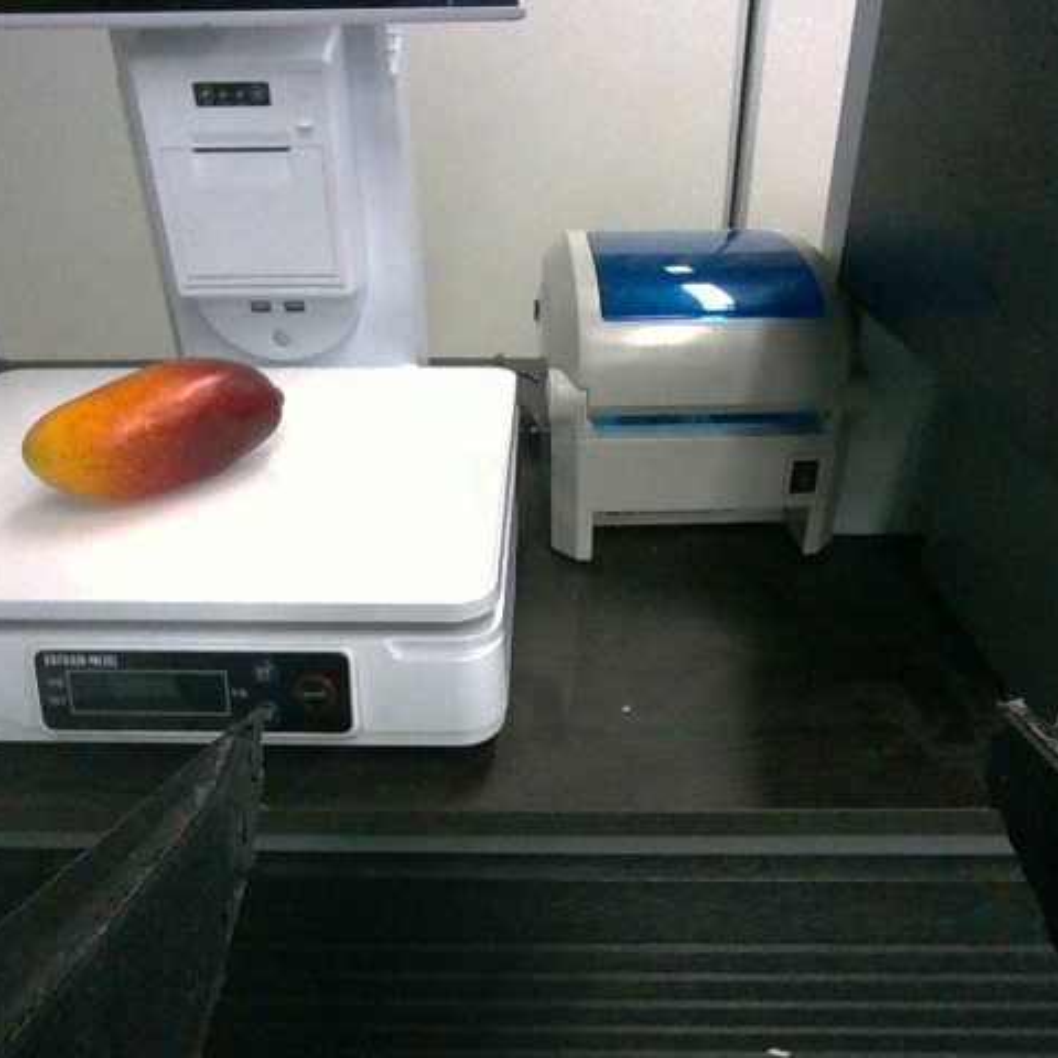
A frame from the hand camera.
1. I'm wondering whether the mango at pixel [155, 428] is less wide than 0.1 meters.
Options: No | Yes
Yes
2. In the real world, how long is the mango at pixel [155, 428]?
Options: 0.237 meters | 0.056 meters | 0.115 meters | 0.027 meters
0.115 meters
